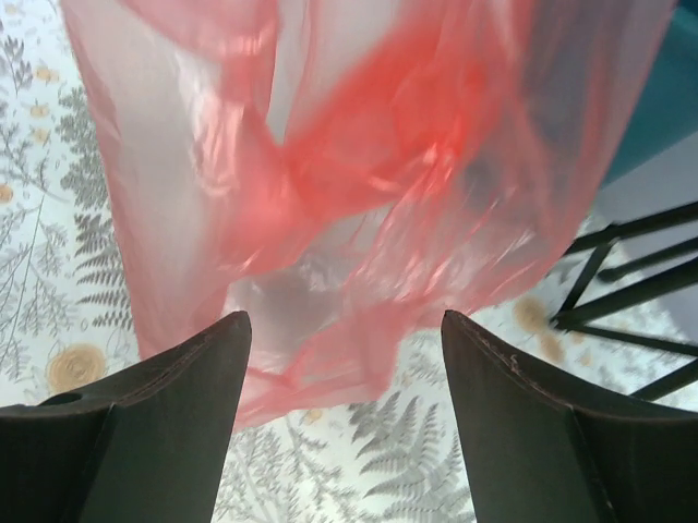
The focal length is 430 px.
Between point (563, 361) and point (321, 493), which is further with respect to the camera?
point (563, 361)

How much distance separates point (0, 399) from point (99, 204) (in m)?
0.17

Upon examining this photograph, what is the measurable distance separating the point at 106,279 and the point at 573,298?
43.5cm

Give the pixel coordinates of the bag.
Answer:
(360, 163)

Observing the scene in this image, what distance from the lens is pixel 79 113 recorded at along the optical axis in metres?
0.41

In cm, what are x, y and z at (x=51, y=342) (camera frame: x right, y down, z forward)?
(-23.6, 6.1, 33.6)

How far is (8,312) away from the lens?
337 mm

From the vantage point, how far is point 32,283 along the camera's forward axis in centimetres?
34.8

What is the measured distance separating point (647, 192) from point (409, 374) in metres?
0.36

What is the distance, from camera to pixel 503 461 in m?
0.09

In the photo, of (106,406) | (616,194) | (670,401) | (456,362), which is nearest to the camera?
(106,406)

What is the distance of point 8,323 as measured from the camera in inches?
13.13

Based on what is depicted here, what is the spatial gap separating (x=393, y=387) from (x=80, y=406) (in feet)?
1.14

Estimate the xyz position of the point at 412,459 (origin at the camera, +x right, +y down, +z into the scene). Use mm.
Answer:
(55, 168, 372)

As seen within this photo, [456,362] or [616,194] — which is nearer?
[456,362]

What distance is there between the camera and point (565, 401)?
0.07 meters

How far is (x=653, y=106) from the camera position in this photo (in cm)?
27.5

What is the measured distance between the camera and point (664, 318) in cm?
50.5
